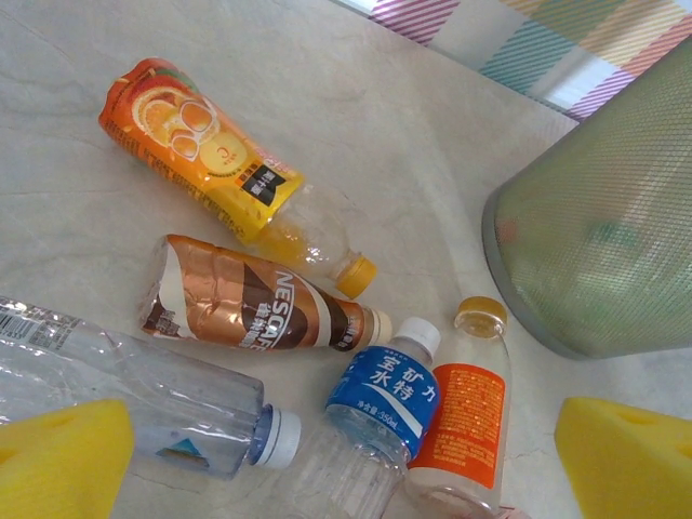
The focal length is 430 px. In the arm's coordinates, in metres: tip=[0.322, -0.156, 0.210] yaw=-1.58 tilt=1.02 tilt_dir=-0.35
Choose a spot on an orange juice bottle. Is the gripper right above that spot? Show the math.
Orange juice bottle: at (200, 151)
Where the gripper would land: (200, 456)
Error right in the picture: about -0.028 m
Error up in the picture: about 0.170 m
Picture right, in the arm's axes = (cos(yaw), sin(yaw)) = (cos(-1.58), sin(-1.58)) = (-0.009, -1.000)
Picture up, in the arm's axes = (-sin(yaw), cos(yaw)) = (1.000, -0.009)
Move = error right * picture right + error up * picture up = -0.028 * (-0.009, -1.000) + 0.170 * (1.000, -0.009) = (0.170, 0.026) m
Target = tip + move = (0.322, -0.156) + (0.170, 0.026) = (0.492, -0.130) m
Distance to move = sqrt(0.170^2 + 0.026^2) = 0.172 m
Lined up (within 0.02 m)? 0.172 >= 0.02, so no
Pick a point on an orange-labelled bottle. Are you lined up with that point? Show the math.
Orange-labelled bottle: at (467, 416)
Where the gripper would land: (200, 456)
Error right in the picture: about 0.162 m
Error up in the picture: about 0.024 m
Picture right, in the arm's axes = (cos(yaw), sin(yaw)) = (cos(-1.58), sin(-1.58)) = (-0.009, -1.000)
Picture up, in the arm's axes = (-sin(yaw), cos(yaw)) = (1.000, -0.009)
Move = error right * picture right + error up * picture up = 0.162 * (-0.009, -1.000) + 0.024 * (1.000, -0.009) = (0.023, -0.162) m
Target = tip + move = (0.322, -0.156) + (0.023, -0.162) = (0.345, -0.318) m
Distance to move = sqrt(0.023^2 + (-0.162)^2) = 0.164 m
Lined up (within 0.02 m)? 0.164 >= 0.02, so no
